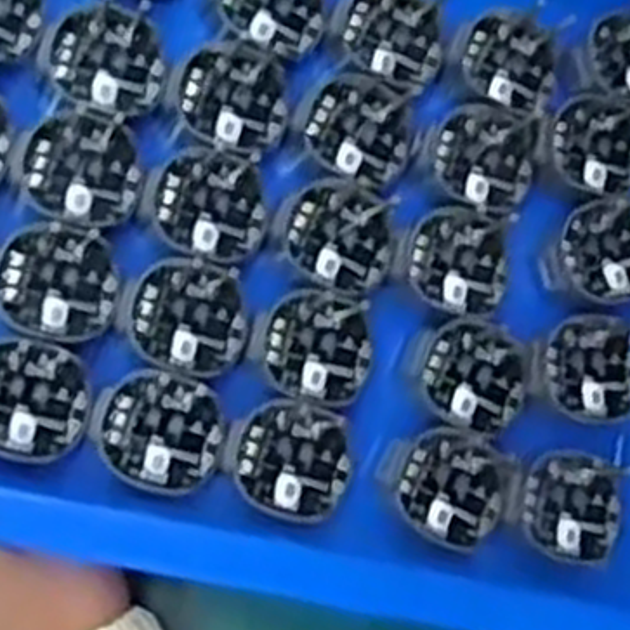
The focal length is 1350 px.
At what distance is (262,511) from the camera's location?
29.3cm

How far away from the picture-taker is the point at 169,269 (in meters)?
0.300

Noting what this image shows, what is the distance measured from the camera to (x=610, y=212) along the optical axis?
1.087 feet

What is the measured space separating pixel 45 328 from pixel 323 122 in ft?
0.266

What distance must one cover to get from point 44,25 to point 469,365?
0.410ft

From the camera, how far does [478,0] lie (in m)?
0.339

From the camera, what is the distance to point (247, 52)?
12.29 inches

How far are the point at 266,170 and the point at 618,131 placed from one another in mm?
92

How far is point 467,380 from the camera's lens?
0.315 m

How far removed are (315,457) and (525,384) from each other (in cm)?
5.4

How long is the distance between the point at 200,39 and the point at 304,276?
0.199ft

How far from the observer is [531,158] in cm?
32.8

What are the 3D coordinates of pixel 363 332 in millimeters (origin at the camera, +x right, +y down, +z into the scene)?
(11, 4, 310)

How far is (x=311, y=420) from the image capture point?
30.3 centimetres

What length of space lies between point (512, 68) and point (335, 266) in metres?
0.070

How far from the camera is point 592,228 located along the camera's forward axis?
1.082 ft

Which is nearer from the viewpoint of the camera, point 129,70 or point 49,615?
point 49,615

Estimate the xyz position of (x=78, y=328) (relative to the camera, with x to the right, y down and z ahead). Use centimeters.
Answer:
(-5.2, 0.3, 29.3)

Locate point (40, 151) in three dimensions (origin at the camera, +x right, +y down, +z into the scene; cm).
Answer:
(-6.1, -3.6, 29.6)

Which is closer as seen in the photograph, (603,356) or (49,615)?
(49,615)

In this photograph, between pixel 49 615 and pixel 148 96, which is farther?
pixel 148 96
